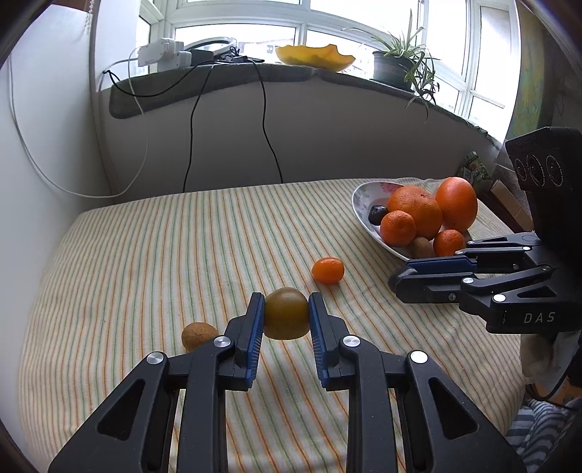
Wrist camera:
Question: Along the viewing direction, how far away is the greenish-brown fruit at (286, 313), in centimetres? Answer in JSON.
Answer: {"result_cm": 11.7}

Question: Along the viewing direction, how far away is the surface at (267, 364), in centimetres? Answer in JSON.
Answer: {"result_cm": 13.9}

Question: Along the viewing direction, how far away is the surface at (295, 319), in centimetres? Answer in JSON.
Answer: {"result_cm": 11.7}

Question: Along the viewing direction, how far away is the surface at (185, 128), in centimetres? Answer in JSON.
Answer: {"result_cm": 36.9}

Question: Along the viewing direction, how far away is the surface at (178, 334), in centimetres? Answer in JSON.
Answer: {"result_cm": 14.9}

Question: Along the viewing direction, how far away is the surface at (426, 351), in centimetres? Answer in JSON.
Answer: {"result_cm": 14.5}

